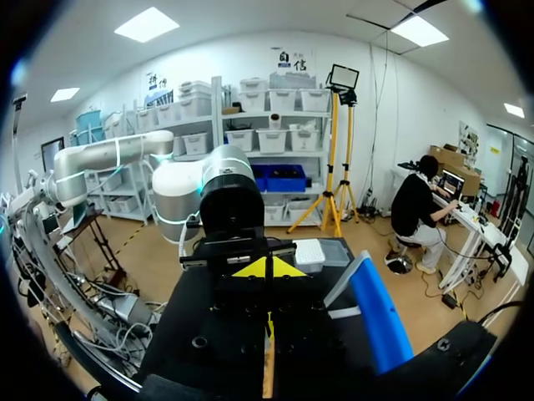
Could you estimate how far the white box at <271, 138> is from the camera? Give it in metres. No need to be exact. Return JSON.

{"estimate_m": 1.6}

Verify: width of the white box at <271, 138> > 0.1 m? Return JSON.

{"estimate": true}

